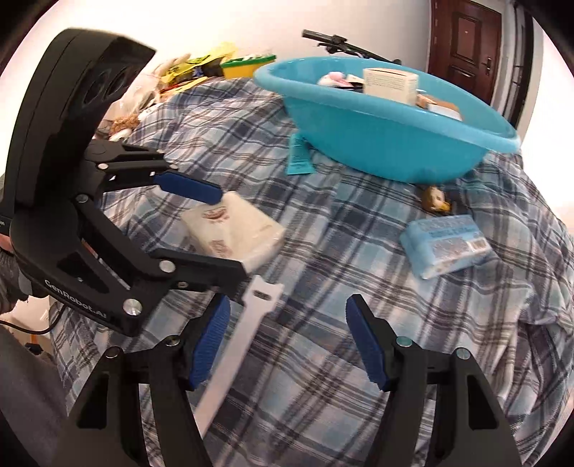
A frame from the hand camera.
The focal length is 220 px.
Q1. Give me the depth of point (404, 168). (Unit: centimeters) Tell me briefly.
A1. Approximately 17.3 cm.

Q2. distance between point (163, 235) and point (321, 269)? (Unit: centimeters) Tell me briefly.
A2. Somewhere around 14.7 cm.

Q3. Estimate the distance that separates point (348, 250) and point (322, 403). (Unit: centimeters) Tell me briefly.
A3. Just about 11.0 cm.

